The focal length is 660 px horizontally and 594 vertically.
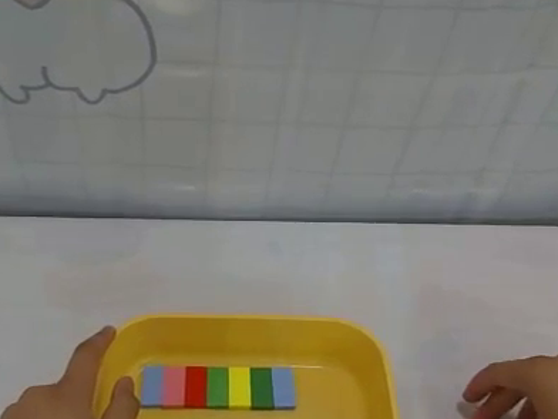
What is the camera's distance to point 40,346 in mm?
622

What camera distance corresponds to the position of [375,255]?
0.744m

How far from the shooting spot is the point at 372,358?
0.565 m

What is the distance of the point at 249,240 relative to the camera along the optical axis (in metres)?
0.754

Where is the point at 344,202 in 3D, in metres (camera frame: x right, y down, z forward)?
(0.075, -0.008, 0.786)

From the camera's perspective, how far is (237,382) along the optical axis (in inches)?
23.28

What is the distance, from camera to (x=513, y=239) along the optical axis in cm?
77.5

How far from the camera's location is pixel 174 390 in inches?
22.85

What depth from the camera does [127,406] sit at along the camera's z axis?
19.16 inches

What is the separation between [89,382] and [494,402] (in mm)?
333

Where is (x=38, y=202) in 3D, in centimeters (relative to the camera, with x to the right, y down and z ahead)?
(-28.3, -0.9, 75.8)

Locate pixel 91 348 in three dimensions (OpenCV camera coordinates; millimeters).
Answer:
(-150, 124, 513)

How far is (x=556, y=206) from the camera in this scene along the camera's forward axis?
2.635 feet
